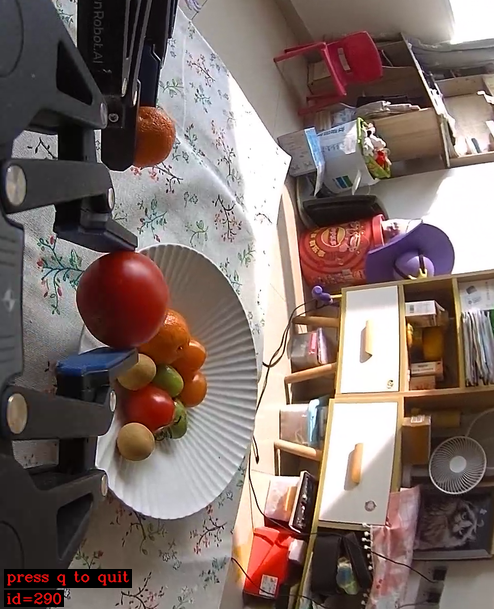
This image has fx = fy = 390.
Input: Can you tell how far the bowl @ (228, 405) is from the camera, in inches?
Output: 13.4 inches
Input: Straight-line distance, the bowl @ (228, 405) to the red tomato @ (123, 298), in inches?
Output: 9.5 inches
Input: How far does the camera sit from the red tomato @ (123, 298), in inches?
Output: 4.7 inches
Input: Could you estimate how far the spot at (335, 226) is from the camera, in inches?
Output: 57.1 inches
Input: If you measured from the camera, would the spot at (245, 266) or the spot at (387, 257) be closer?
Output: The spot at (245, 266)
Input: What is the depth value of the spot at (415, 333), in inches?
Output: 45.6 inches
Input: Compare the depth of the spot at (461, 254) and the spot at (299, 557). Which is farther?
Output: The spot at (461, 254)
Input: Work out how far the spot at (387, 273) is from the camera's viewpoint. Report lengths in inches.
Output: 50.7 inches
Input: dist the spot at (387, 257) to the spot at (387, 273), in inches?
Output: 2.2 inches
